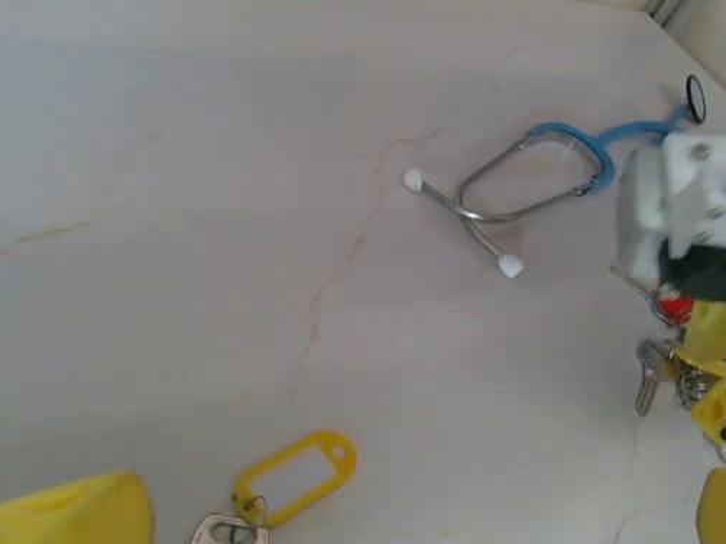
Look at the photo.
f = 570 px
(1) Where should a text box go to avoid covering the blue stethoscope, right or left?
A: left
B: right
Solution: A: left
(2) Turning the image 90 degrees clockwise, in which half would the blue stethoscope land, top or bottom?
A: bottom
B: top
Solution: A: bottom
